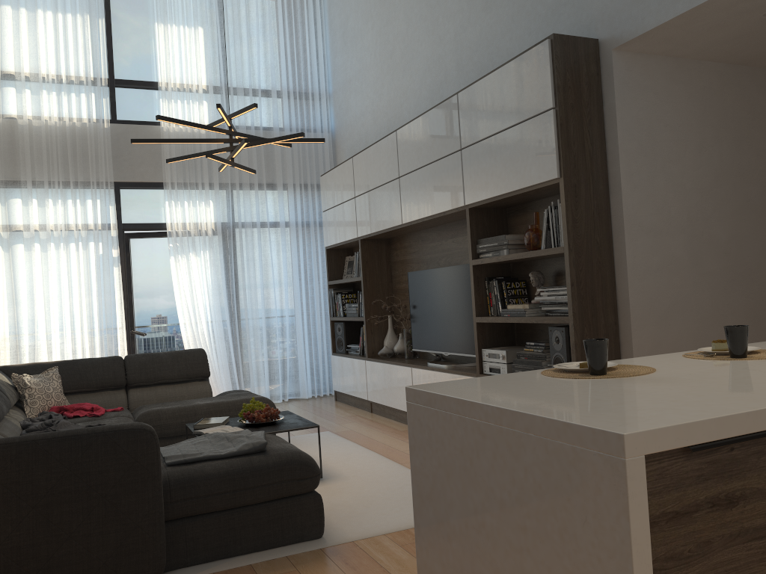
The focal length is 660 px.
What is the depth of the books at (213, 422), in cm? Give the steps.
Edges: (193, 425), (229, 418)
Physical size ≈ 23.5 cm
Size in the image = √((229 - 193)² + (425 - 418)²) = 37 px
Distance = focal length · physical size / size in the image = 660 · 23.5 / 37 = 419.2 cm
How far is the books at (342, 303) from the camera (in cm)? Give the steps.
Edges: (329, 303), (356, 303)
Physical size ≈ 30.3 cm
Size in the image = 356 - 329 = 27 px
Distance = focal length · physical size / size in the image = 660 · 30.3 / 27 = 740.7 cm
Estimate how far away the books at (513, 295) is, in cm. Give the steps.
Edges: (506, 279), (506, 308)
Physical size ≈ 19.3 cm
Size in the image = 308 - 279 = 29 px
Distance = focal length · physical size / size in the image = 660 · 19.3 / 29 = 439.2 cm
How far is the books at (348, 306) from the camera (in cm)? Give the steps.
Edges: (346, 292), (346, 316)
Physical size ≈ 25.6 cm
Size in the image = 316 - 292 = 24 px
Distance = focal length · physical size / size in the image = 660 · 25.6 / 24 = 704.0 cm
